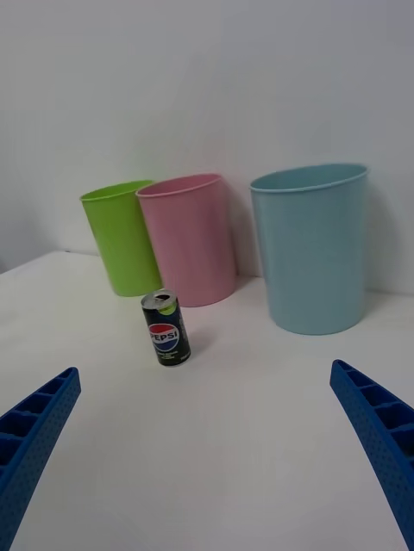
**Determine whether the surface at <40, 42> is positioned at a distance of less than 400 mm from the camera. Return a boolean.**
false

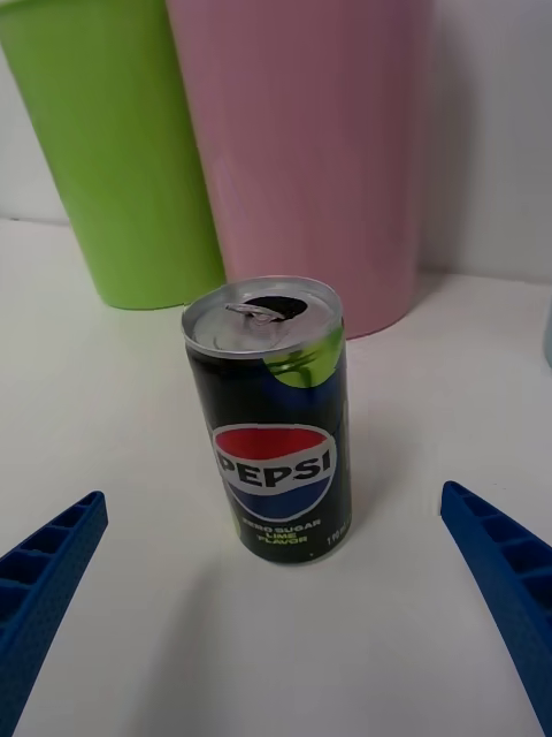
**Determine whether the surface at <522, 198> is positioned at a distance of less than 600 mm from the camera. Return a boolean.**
true

